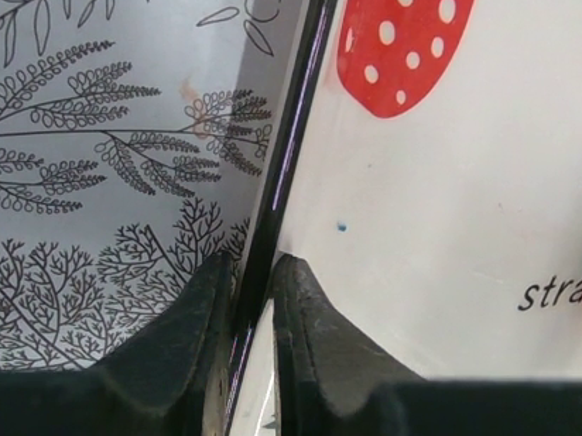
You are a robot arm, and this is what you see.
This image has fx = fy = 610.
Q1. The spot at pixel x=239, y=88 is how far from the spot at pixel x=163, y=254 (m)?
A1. Going straight from the spot at pixel x=163, y=254 to the spot at pixel x=239, y=88 covers 0.043 m.

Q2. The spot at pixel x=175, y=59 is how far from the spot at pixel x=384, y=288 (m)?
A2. Going straight from the spot at pixel x=384, y=288 to the spot at pixel x=175, y=59 covers 0.097 m.

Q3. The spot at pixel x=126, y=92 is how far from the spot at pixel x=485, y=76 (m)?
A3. Going straight from the spot at pixel x=485, y=76 to the spot at pixel x=126, y=92 covers 0.096 m.

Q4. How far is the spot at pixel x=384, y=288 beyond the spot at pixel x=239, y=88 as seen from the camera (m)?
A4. The spot at pixel x=384, y=288 sits deeper in the scene than the spot at pixel x=239, y=88, by 0.053 m.

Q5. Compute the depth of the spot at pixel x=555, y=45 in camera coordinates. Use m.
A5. The estimated depth of the spot at pixel x=555, y=45 from the camera is 0.170 m.

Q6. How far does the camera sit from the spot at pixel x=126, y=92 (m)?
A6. The camera depth at the spot at pixel x=126, y=92 is 0.121 m.

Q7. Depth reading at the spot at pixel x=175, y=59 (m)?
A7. The spot at pixel x=175, y=59 has a depth from the camera of 0.122 m.

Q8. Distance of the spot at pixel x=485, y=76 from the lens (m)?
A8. The depth of the spot at pixel x=485, y=76 is 0.163 m.

